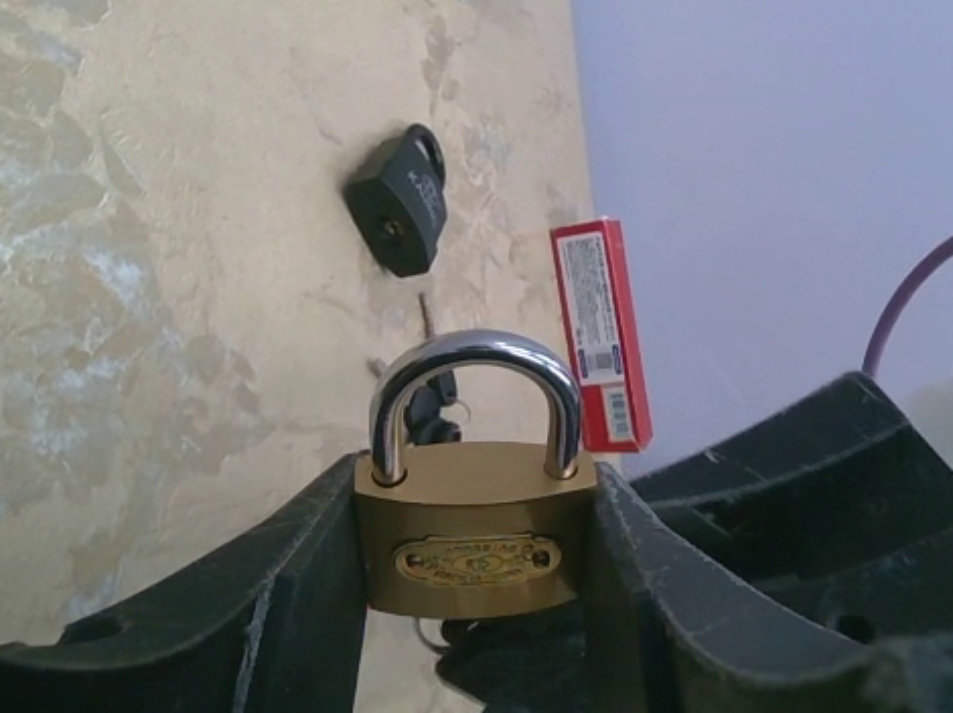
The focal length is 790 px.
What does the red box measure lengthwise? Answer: 186 mm
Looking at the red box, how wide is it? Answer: 54 mm
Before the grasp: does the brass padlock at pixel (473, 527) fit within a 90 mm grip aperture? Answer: yes
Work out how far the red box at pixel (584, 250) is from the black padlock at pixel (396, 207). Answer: 276 mm
